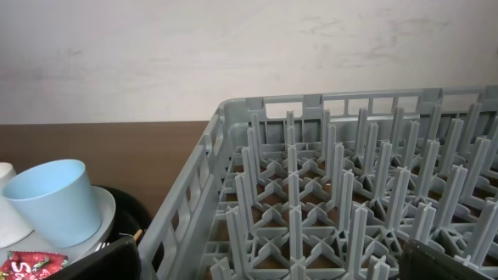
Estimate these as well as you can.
Suppose the image is mirrored across its vertical midline. Is the light blue cup then right or left of centre?
a) right b) left
Answer: a
From the camera's own point of view, is the light blue cup toward its right or left?
a) left b) right
Answer: a
